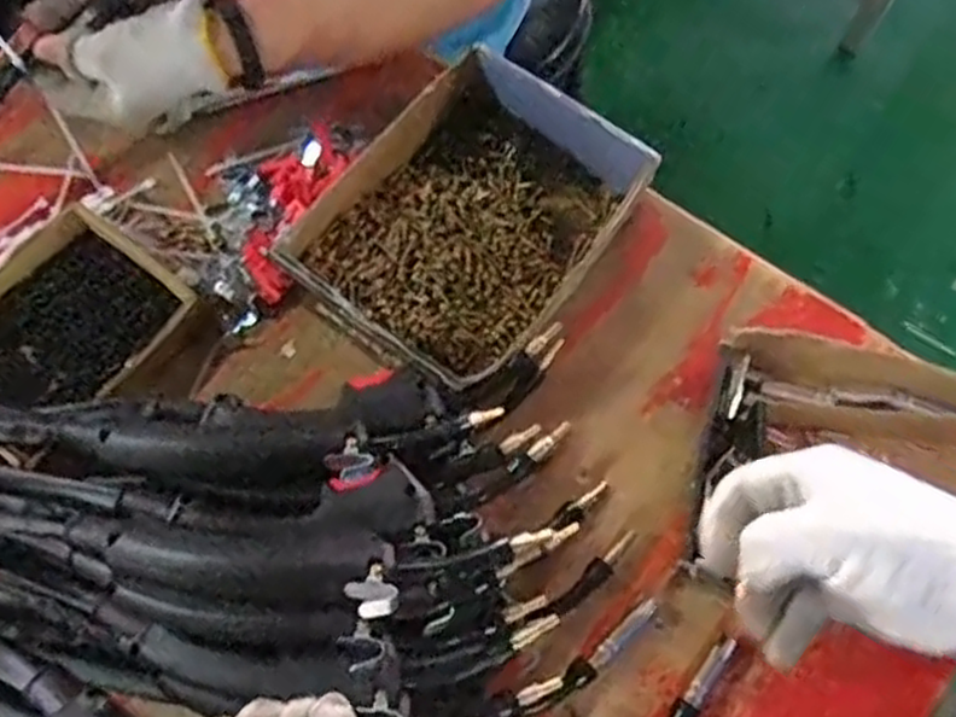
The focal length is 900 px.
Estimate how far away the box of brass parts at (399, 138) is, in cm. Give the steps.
Endpoints: (583, 104), (364, 340)
Physical span ≈ 25.2 cm
Span in pixels = sqrt((583 - 364)^2 + (340 - 104)^2) = 322 px
Distance from the camera = focal length * physical span / span in pixels = 900 * 25.2 / 322 = 70.4 cm
